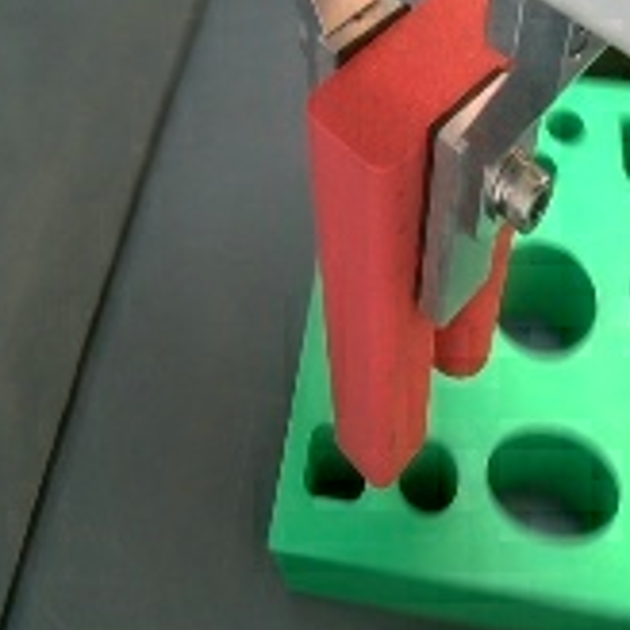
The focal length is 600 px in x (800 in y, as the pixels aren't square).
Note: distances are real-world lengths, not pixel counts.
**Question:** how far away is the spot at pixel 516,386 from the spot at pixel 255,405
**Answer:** 14 cm

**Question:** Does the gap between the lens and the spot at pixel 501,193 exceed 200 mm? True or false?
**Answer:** False

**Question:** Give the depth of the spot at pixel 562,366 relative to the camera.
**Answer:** 27 cm

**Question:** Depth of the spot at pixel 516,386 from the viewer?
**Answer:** 27 cm

